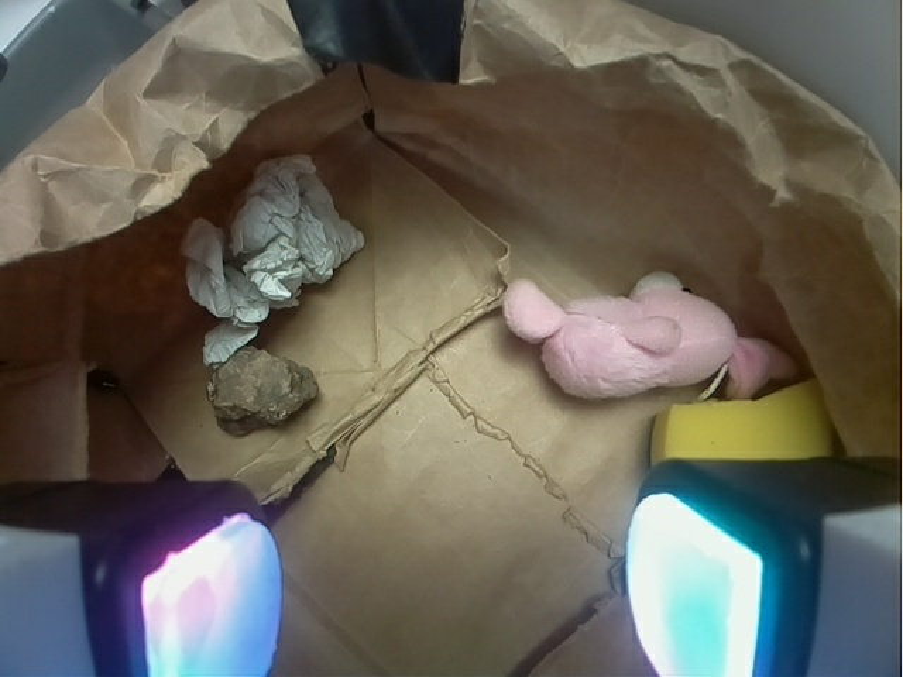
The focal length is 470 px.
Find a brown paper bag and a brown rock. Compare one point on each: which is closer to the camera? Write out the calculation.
Brown paper bag: pixel (593, 83), depth ≈ 10.7 cm
Brown rock: pixel (261, 392), depth ≈ 15.2 cm
Comparison: 10.7 < 15.2
Closer to the camera: brown paper bag
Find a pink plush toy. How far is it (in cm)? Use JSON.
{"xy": [635, 339], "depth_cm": 14.7}
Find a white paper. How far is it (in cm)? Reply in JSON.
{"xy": [275, 241], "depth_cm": 15.5}
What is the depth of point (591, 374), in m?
0.151
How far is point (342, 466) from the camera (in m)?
0.175
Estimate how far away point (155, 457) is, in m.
0.174
